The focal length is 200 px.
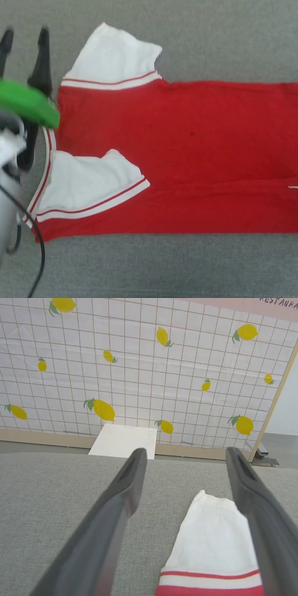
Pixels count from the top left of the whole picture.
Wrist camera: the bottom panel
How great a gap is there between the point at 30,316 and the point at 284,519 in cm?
85.1

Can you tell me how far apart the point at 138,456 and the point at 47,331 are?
0.763 metres

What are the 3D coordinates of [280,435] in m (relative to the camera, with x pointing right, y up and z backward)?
(0.743, 0.067, -1.049)

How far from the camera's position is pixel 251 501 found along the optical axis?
73mm

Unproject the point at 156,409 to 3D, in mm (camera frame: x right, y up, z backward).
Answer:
(33, 153, -816)

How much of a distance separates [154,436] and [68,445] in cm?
39.9

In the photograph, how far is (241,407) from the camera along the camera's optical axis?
2.551ft

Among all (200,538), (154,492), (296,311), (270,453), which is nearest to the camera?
(200,538)

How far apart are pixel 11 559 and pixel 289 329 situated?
2.906 ft

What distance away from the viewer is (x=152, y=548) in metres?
0.230

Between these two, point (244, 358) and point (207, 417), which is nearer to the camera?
point (244, 358)

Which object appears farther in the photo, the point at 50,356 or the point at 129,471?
the point at 50,356

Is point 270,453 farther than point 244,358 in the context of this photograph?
Yes

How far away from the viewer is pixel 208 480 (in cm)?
32.3

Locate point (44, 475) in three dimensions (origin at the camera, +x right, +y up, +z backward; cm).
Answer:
(-15.8, -4.3, -33.1)

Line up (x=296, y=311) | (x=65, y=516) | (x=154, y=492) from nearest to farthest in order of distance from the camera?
(x=65, y=516) < (x=154, y=492) < (x=296, y=311)

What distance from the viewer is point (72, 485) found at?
31.0 centimetres

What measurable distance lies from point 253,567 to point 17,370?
0.905 m

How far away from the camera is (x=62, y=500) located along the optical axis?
28.8 cm

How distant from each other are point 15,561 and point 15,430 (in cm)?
85.0

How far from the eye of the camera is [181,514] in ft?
0.875

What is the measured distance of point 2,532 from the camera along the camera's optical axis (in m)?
0.251

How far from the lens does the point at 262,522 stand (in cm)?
6.4
